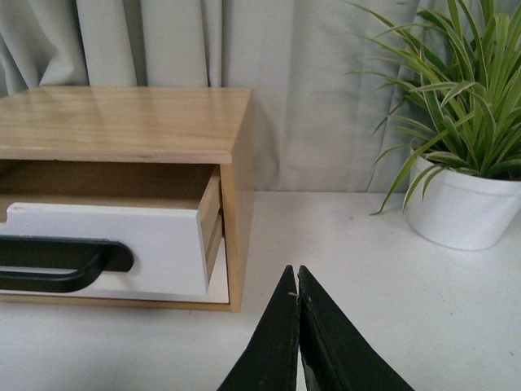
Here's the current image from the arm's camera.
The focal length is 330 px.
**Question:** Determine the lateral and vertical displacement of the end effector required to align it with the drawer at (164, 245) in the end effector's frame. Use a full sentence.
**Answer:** It's 0.079 metres to the left and 0.077 metres down in the gripper's frame.

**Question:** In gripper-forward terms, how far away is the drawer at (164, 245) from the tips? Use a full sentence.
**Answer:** The drawer at (164, 245) lies ahead of the gripper tips, along the gripper axis, by 0.111 metres.

